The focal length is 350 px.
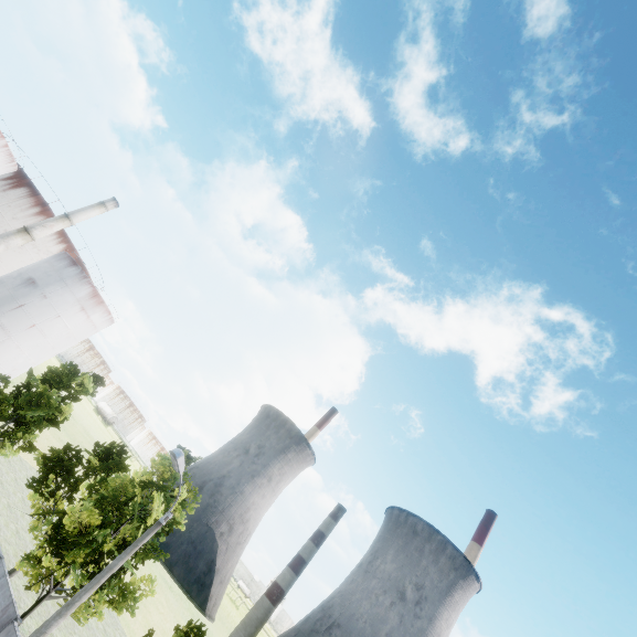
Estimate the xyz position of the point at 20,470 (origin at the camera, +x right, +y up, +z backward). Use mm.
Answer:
(-31150, -15821, -37323)

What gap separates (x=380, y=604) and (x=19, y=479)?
68159 mm

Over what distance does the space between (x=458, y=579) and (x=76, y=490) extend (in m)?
83.3

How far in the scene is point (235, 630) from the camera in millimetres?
79993

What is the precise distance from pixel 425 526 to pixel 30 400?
82160 millimetres

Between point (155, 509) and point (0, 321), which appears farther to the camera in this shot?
point (0, 321)

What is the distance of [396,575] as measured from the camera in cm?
7485

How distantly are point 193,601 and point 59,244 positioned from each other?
82.5 meters

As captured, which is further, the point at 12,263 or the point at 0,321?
the point at 12,263

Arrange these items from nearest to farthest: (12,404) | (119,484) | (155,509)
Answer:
(155,509) → (119,484) → (12,404)

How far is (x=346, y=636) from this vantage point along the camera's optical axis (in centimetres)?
6705

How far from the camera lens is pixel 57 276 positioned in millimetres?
49063

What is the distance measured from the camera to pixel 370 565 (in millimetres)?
78801

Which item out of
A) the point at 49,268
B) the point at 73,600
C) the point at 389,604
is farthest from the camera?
the point at 389,604

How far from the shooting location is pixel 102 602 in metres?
15.3

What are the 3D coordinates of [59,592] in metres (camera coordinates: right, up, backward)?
(-11.30, -11.87, -15.71)

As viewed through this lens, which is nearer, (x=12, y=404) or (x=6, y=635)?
(x=6, y=635)

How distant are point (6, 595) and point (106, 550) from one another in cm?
313

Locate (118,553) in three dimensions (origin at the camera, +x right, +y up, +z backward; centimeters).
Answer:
(-824, -965, -1483)

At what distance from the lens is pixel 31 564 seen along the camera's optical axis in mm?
13614

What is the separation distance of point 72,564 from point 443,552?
83.0 metres

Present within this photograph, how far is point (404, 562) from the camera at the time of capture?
7650cm

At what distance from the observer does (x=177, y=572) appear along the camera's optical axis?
7743cm
